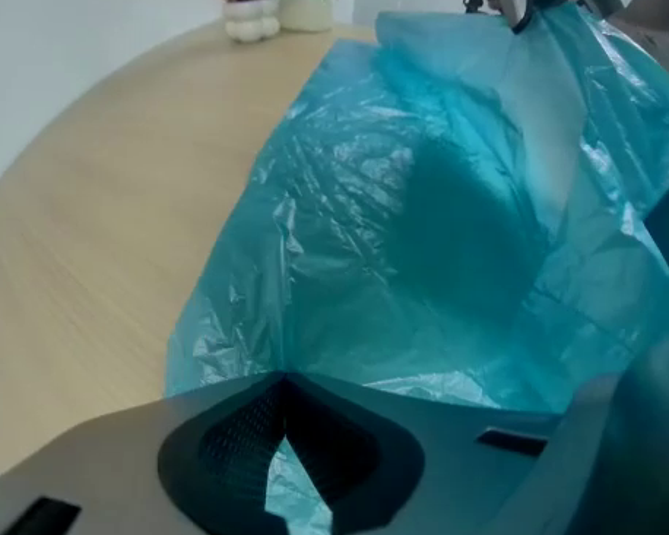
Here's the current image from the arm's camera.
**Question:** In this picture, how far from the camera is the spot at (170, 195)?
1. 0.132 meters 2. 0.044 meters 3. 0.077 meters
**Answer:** 1

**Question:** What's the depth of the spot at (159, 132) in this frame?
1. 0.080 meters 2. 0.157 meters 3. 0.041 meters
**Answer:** 2

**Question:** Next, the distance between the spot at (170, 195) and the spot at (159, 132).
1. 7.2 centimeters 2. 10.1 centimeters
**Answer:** 2

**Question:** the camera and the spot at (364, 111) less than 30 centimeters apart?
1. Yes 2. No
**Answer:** 1

